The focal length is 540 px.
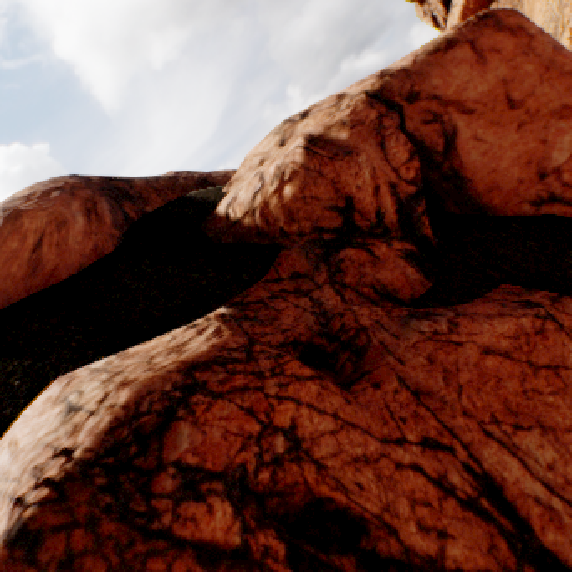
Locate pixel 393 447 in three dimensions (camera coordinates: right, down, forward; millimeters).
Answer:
(778, 1204, 4076)

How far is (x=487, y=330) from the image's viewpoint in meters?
5.18

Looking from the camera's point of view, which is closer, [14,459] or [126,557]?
[126,557]

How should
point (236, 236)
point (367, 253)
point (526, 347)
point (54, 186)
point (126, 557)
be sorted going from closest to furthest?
point (126, 557), point (526, 347), point (367, 253), point (236, 236), point (54, 186)

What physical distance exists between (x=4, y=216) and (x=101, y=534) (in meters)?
5.21

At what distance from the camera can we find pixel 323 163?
6480 mm

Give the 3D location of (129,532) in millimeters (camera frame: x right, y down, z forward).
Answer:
(-825, 1292, 2700)

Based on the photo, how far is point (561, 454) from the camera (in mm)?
4576

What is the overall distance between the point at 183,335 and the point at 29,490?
1.98 m

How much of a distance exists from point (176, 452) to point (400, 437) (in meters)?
1.87

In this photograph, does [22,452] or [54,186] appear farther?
[54,186]

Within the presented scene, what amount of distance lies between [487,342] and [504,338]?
0.59 ft

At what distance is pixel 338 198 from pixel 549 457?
11.0ft

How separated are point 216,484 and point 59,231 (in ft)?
16.2

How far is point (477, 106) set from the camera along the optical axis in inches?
296

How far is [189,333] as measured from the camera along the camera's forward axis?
15.1 feet

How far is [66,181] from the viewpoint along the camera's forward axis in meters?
9.07

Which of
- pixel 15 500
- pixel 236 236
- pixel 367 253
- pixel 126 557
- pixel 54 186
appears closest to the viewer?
pixel 126 557

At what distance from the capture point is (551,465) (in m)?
4.48

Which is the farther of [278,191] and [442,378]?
[278,191]

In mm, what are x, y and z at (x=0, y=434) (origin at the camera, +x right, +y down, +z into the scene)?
(-2580, 1338, 4541)

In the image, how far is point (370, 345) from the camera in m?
5.01

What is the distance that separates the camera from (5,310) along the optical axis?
20.3 ft
